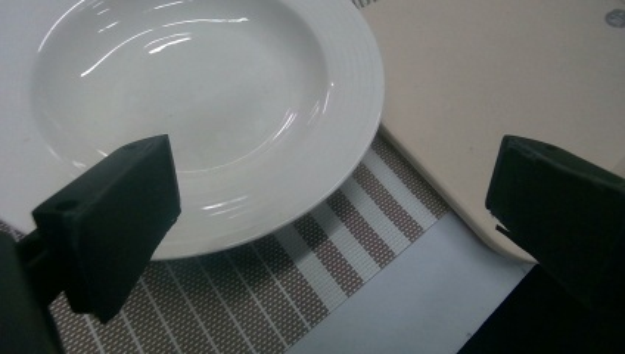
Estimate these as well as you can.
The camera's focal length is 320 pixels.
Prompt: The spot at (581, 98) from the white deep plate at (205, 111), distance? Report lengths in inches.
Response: 10.3 in

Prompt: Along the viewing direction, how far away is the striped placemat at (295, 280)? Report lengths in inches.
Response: 6.2 in

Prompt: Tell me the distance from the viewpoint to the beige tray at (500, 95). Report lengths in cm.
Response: 22.2 cm

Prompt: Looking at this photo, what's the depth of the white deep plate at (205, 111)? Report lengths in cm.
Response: 18.8 cm

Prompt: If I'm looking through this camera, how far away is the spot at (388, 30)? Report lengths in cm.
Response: 24.2 cm

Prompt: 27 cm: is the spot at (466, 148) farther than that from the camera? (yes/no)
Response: no

